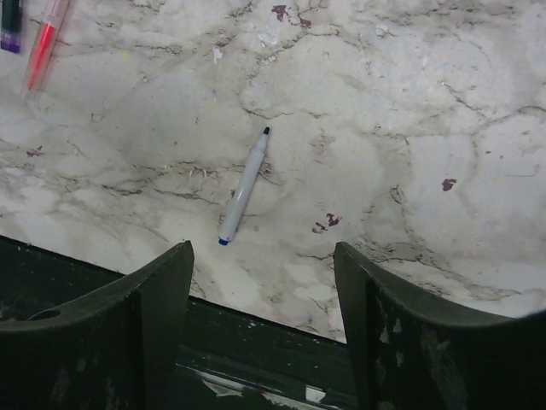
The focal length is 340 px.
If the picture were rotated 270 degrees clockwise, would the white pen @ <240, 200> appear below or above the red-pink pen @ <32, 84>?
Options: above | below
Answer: above
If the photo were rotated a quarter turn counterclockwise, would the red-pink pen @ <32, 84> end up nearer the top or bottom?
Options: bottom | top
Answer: bottom
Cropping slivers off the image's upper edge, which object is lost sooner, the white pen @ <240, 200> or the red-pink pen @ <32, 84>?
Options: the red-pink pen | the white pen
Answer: the red-pink pen
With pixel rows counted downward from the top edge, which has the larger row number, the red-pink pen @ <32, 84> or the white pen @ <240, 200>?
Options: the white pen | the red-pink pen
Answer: the white pen
